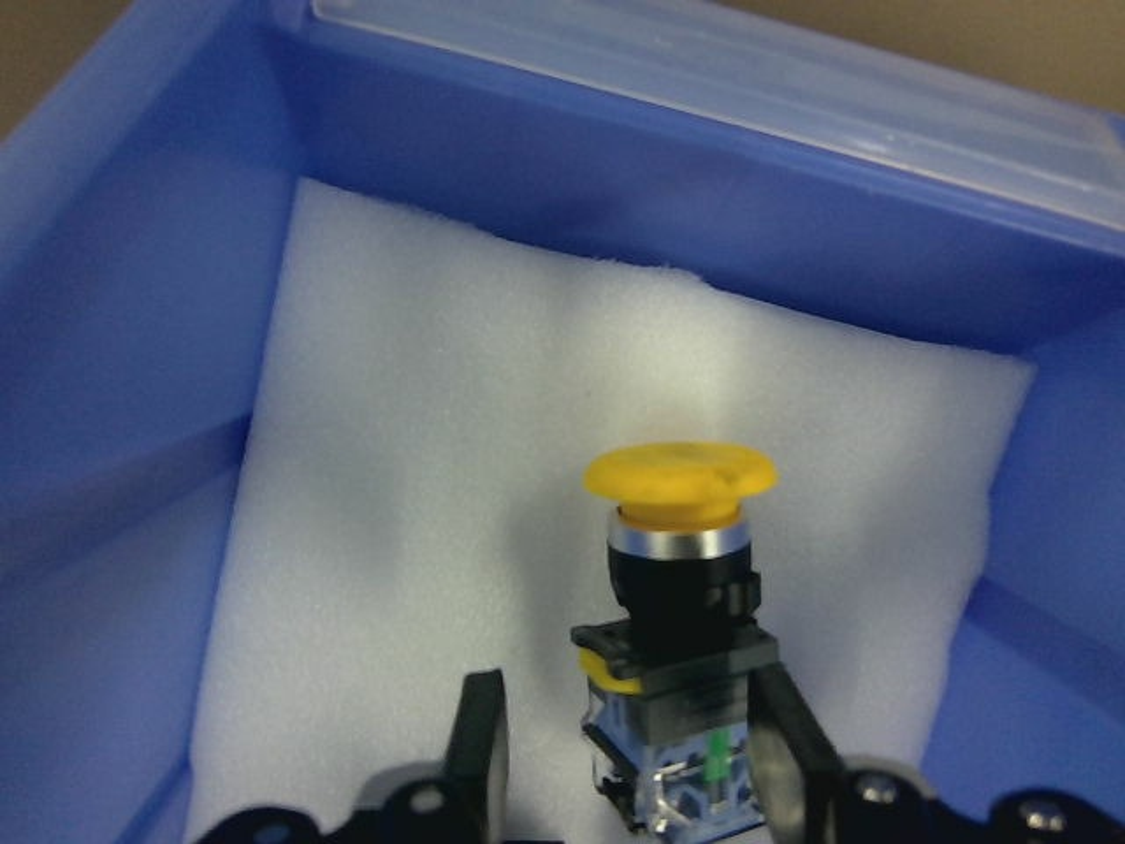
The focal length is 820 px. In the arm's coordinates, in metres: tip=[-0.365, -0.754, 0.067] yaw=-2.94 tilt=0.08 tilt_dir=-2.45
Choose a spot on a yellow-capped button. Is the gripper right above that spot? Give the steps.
Yellow-capped button: pixel (665, 484)
Spot straight below the gripper: (626, 716)
Gap right in the image ≈ 0.009 m
Gap up in the image ≈ 0.045 m
Image right, in the arm's axes = (cos(yaw), sin(yaw)) = (cos(-2.94), sin(-2.94)) = (-0.980, -0.200)
Image up, in the arm's axes = (-sin(yaw), cos(yaw)) = (0.200, -0.980)
Move = gap right · image right + gap up · image up = 0.009 · (-0.980, -0.200) + 0.045 · (0.200, -0.980) = (0.000, -0.046) m
Target = tip + move = (-0.365, -0.754) + (0.000, -0.046) = (-0.365, -0.800) m
Length of the move = √(0.000² + (-0.046)²) = 0.046 m
Lined up (within 0.02 m)? 0.046 ≥ 0.02, so no
